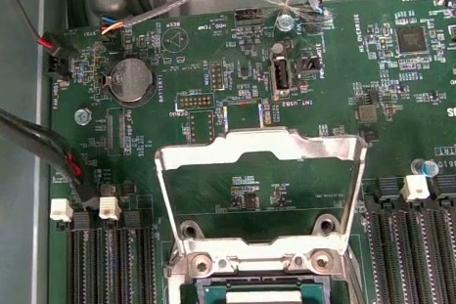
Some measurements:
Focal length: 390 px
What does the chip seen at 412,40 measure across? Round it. Around 1 cm across.
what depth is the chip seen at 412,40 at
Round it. Looks like 16 cm.
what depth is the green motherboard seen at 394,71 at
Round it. Roughly 16 cm from the viewpoint.
